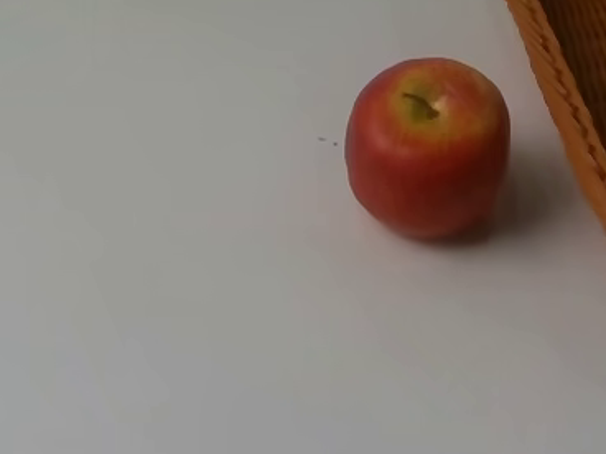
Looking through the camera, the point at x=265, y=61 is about 0.607m away.
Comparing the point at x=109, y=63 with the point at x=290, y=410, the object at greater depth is the point at x=109, y=63.
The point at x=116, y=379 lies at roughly 0.449m from the camera.
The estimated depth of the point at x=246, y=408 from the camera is 0.438m.
